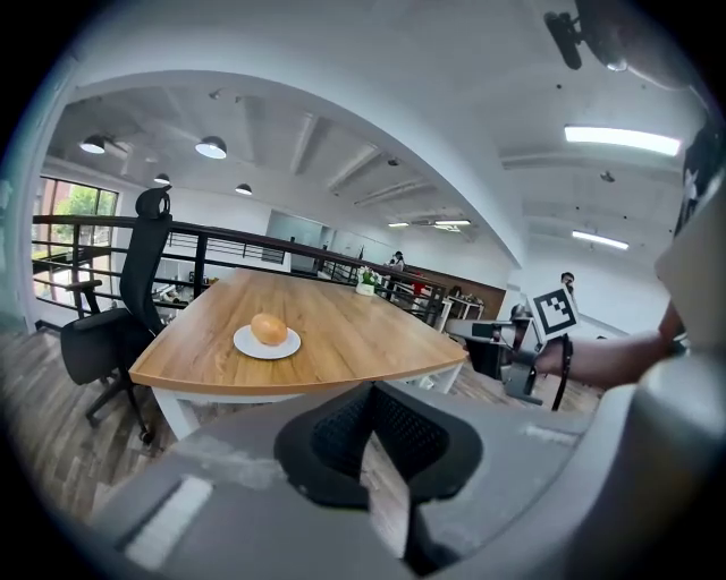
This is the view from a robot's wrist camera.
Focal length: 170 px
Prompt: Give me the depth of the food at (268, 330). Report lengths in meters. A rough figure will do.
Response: 0.3m

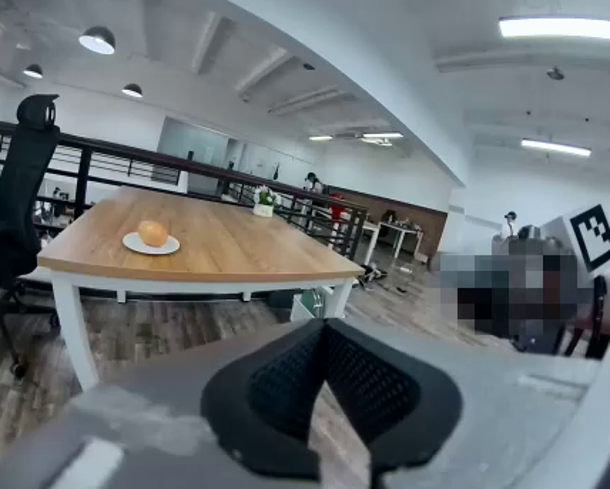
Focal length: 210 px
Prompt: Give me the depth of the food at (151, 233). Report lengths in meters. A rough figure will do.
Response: 0.5m

